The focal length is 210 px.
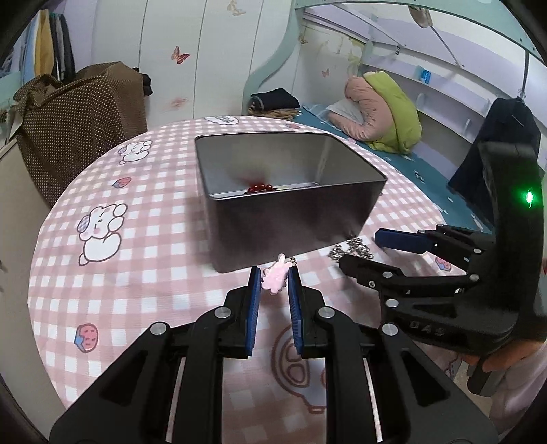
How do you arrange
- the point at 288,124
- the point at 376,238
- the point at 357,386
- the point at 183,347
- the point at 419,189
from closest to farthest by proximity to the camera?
the point at 357,386 < the point at 183,347 < the point at 376,238 < the point at 419,189 < the point at 288,124

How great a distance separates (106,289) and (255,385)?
12.7 cm

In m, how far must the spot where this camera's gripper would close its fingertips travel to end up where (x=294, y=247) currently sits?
0.038

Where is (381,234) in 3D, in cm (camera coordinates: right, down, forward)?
(10.5, 1.5, 18.5)

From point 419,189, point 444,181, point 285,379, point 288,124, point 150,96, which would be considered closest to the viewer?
point 285,379

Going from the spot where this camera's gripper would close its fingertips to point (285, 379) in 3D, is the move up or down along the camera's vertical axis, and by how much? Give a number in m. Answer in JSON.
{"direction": "down", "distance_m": 0.061}

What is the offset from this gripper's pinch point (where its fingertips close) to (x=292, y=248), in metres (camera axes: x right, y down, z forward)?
(0.015, -0.012, 0.032)

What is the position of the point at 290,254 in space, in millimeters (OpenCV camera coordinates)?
(13, 28, 168)

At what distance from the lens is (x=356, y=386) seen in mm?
42

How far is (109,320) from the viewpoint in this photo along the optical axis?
100mm

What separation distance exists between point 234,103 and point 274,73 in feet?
1.294

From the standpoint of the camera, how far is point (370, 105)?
3.839 ft

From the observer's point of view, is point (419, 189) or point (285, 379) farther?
point (419, 189)

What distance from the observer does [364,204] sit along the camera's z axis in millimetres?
161

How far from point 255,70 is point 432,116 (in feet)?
4.573

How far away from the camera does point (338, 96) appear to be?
1.706 metres

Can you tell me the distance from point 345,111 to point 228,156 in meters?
1.490

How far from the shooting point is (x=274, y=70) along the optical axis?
1301 millimetres

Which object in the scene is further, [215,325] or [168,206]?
[168,206]

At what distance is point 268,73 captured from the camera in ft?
4.273

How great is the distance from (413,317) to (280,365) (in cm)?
8.1

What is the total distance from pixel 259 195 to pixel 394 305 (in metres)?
0.094

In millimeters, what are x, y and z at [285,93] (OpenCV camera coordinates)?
(81, -904, 1310)

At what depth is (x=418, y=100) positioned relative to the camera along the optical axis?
1.150 meters

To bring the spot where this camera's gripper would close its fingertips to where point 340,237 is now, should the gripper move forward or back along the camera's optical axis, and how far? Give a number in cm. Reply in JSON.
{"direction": "forward", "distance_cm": 5.1}

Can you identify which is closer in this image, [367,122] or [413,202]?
[413,202]

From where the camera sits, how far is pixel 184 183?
0.733ft
